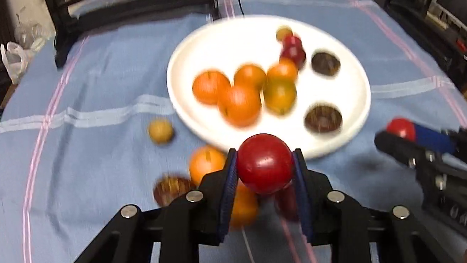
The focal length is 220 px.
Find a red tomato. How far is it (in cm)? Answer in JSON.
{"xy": [265, 163], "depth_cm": 10.2}
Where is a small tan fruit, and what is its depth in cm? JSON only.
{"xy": [160, 130], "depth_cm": 20.5}
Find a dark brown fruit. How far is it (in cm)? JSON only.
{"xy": [172, 190], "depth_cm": 16.5}
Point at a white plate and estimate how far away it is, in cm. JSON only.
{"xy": [204, 53], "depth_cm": 29.9}
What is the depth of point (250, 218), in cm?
15.4
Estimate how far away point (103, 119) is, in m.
0.223
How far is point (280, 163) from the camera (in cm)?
10.3
